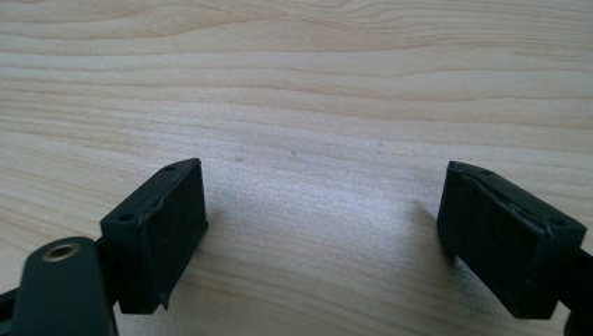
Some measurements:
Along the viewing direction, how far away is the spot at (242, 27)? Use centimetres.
Somewhere near 14.6 cm.
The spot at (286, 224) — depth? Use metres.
0.101 m or so.
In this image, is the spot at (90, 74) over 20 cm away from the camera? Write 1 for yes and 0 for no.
0
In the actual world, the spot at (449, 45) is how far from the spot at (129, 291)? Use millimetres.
Best guess: 156 mm.
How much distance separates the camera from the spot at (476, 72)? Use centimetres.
Roughly 13.3 cm.
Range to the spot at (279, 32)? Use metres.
Its depth is about 0.144 m.
